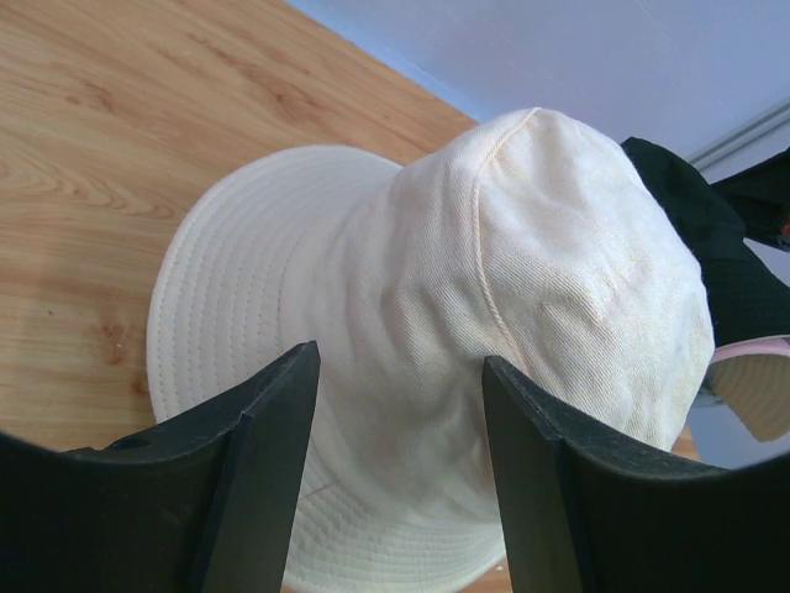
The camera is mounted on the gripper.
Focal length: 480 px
nearest to tool tip (the black fabric at x=758, y=192 vs the cream brim at x=215, y=305) - the cream brim
